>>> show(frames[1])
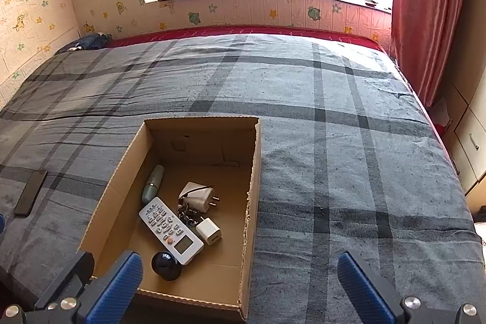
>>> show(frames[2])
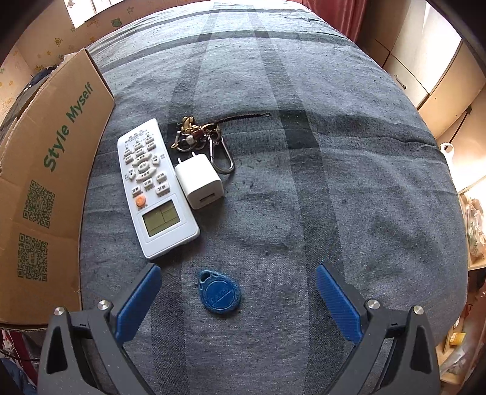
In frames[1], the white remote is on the left.
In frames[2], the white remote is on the left.
